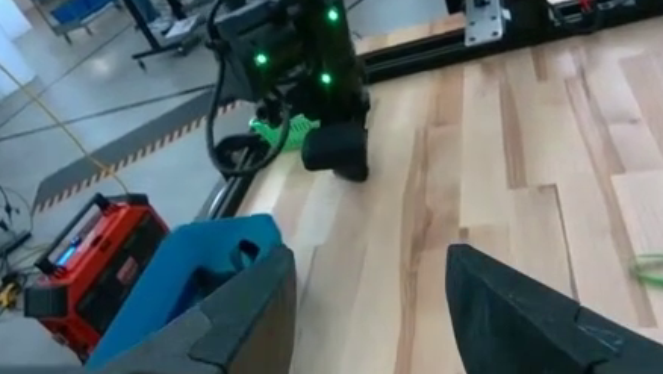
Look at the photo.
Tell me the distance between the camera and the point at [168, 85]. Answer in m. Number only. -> 3.96
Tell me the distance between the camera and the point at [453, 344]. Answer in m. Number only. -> 0.36
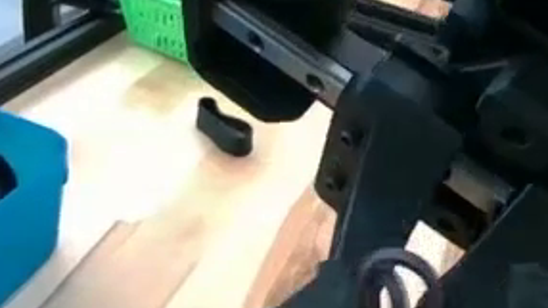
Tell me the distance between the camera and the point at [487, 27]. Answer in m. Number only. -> 0.14
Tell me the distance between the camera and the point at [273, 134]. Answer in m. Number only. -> 0.47
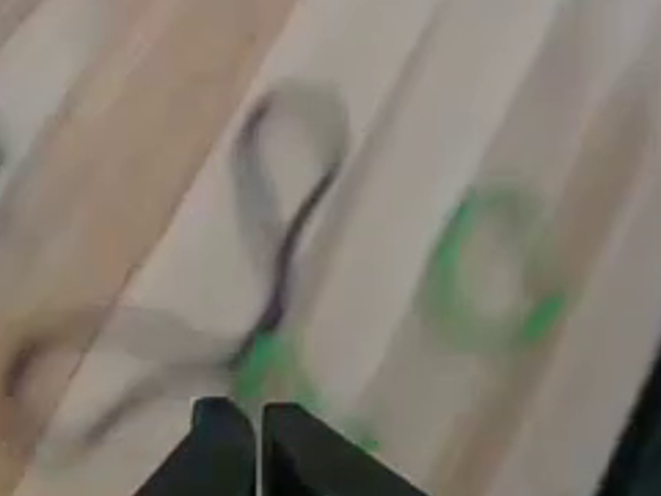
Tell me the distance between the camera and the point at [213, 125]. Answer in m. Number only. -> 0.24
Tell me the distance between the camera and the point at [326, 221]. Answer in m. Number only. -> 0.27
